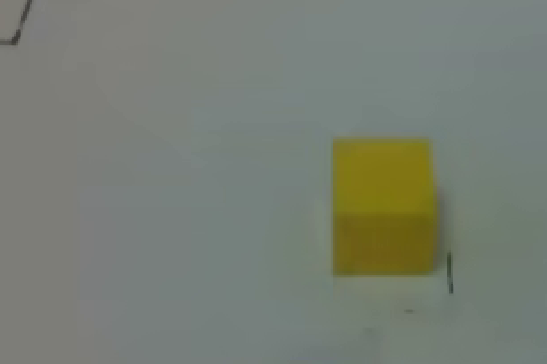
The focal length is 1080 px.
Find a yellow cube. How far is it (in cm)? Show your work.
Location: (382, 206)
Endpoints: (385, 140), (385, 275)
Apparent size = 275 - 140 = 135 px
Real size: about 5.5 cm
Depth = focal length * real size / apparent size = 1080 * 5.5 / 135 = 44.0 cm
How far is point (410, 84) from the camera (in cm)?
52.1
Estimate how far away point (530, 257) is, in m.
0.461
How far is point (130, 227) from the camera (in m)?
0.453
